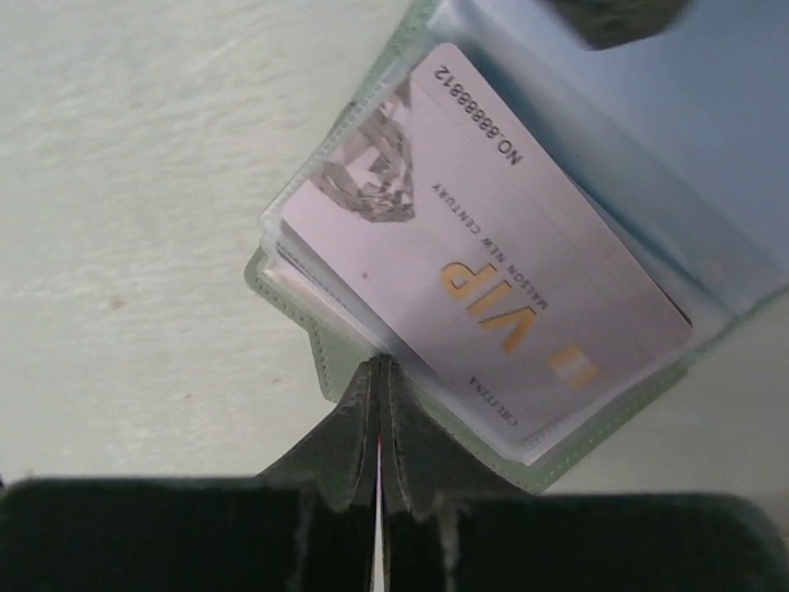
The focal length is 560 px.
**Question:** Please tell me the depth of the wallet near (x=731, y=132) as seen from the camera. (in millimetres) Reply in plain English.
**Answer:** The depth of the wallet near (x=731, y=132) is 115mm.

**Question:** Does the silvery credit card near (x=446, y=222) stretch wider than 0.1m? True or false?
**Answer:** False.

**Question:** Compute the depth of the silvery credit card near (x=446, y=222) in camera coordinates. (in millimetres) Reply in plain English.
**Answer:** The distance from the camera to the silvery credit card near (x=446, y=222) is 124mm.

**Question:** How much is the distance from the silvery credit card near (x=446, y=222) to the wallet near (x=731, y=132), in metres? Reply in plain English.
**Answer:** The direct distance between the silvery credit card near (x=446, y=222) and the wallet near (x=731, y=132) works out to 0.062m.

